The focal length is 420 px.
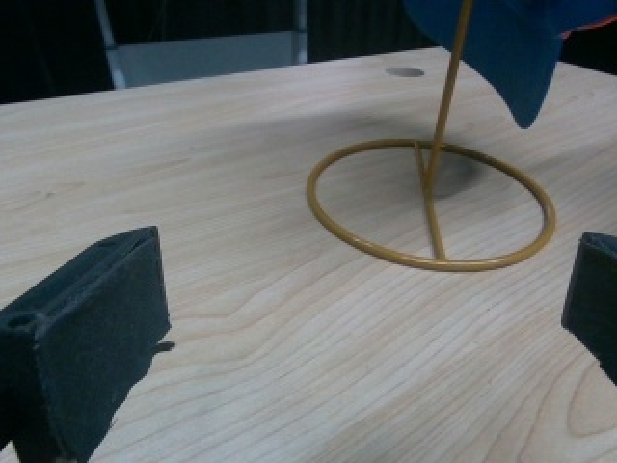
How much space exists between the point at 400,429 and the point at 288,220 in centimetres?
13.8

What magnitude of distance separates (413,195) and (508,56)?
0.10 metres

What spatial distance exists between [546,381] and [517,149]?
236 millimetres

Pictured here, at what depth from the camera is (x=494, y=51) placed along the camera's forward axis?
0.869 ft

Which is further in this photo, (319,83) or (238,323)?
(319,83)

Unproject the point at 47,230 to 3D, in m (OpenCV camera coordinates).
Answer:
(-0.150, -0.001, 0.246)

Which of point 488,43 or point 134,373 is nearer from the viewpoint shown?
point 134,373

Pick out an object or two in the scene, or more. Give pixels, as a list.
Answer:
- ring (429, 263)

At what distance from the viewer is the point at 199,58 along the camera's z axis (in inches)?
67.91

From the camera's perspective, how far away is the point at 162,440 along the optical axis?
14.5cm

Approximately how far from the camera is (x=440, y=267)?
216 mm

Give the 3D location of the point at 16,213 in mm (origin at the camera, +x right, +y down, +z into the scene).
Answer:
(-177, -11, 260)

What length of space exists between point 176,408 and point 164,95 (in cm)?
36.3

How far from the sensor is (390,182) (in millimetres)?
292

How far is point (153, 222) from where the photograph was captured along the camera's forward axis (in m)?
0.25

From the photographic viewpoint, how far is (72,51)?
153.8 centimetres

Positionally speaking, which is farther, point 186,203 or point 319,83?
point 319,83

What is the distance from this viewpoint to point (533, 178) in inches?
11.85
